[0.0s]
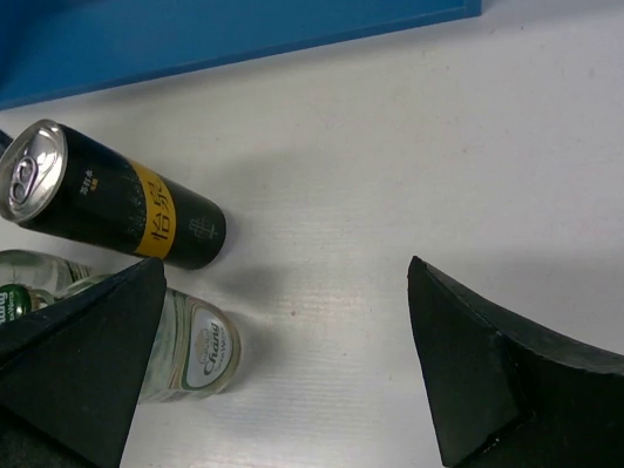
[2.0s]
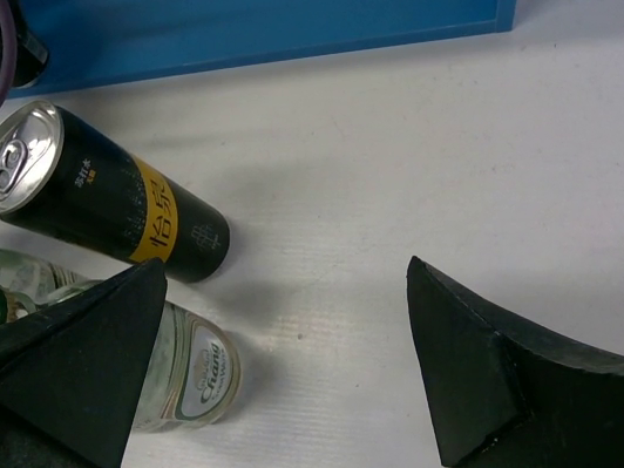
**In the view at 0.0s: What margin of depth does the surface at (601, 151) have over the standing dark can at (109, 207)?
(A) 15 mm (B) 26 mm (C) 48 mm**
C

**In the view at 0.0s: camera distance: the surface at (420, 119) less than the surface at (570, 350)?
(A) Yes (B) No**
B

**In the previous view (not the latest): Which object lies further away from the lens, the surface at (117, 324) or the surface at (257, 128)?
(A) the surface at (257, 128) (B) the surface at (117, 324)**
A

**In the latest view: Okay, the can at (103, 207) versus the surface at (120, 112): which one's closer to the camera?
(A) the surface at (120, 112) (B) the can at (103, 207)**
B

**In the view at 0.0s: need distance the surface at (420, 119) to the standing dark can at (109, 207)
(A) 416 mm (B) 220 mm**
B

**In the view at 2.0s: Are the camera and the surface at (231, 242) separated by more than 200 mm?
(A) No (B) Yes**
B

